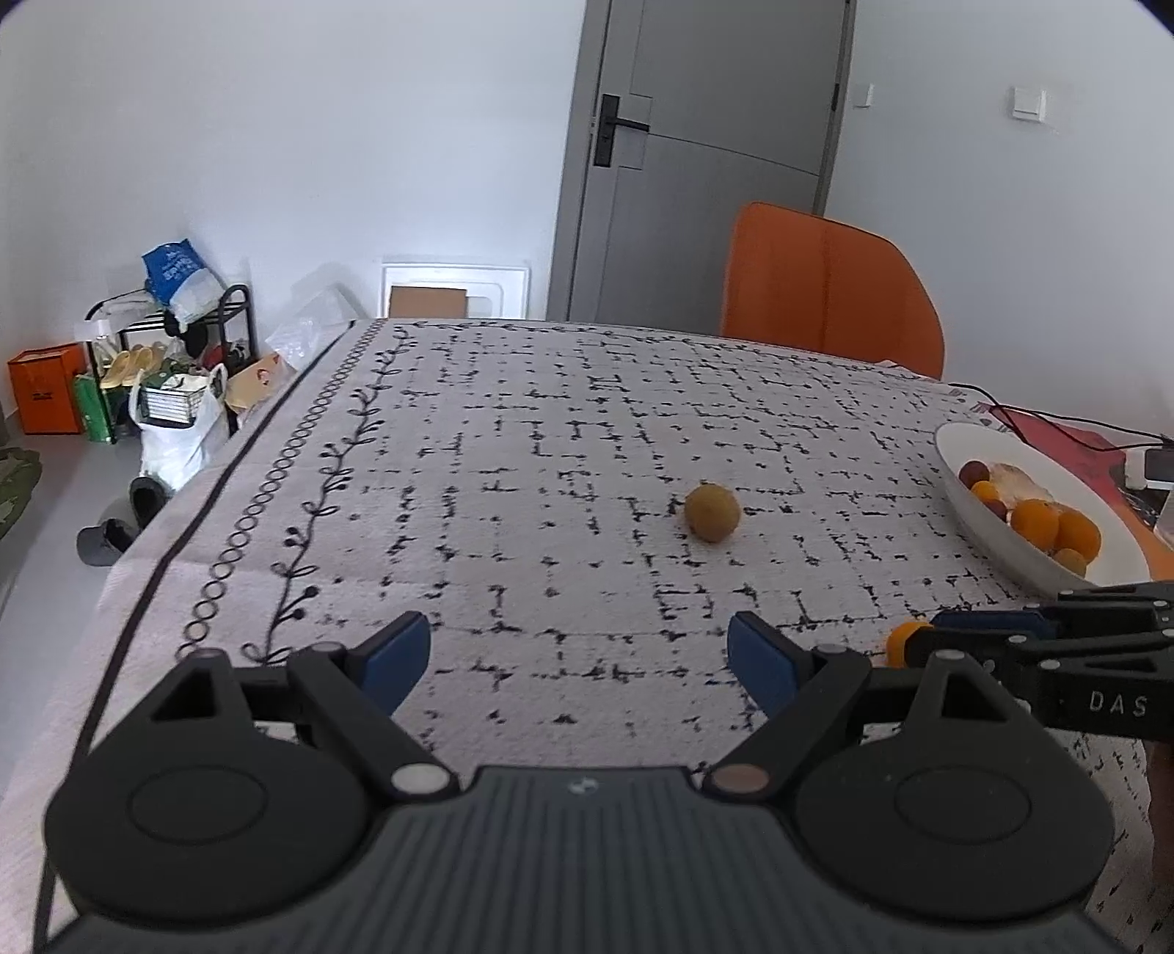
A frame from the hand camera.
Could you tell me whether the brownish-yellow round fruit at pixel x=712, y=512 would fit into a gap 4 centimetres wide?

yep

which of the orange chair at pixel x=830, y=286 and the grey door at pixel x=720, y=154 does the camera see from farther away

the grey door

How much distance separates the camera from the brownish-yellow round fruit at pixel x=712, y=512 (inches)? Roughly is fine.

about 10 inches

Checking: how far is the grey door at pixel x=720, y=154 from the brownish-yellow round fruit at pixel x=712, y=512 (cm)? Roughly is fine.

about 161 centimetres

